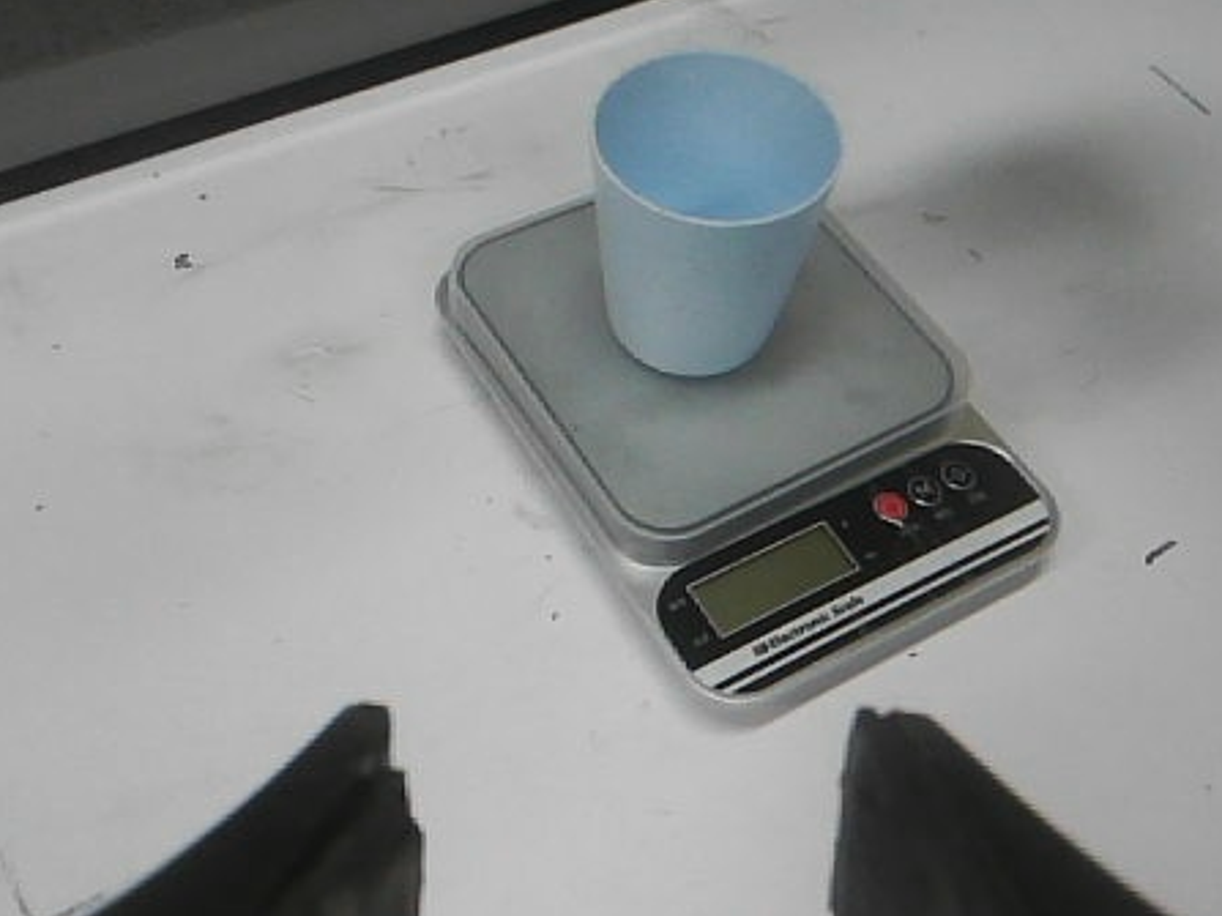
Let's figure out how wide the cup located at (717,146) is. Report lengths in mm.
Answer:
Best guess: 65 millimeters.
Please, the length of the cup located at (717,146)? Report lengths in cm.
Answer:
I'd guess 9.9 centimeters.
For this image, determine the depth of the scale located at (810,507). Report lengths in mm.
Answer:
The scale located at (810,507) sits about 438 millimeters away.
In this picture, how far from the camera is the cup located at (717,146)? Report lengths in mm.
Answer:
Roughly 433 millimeters from the viewpoint.
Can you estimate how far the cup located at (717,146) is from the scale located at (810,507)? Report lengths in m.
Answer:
About 0.121 meters, straight-line.
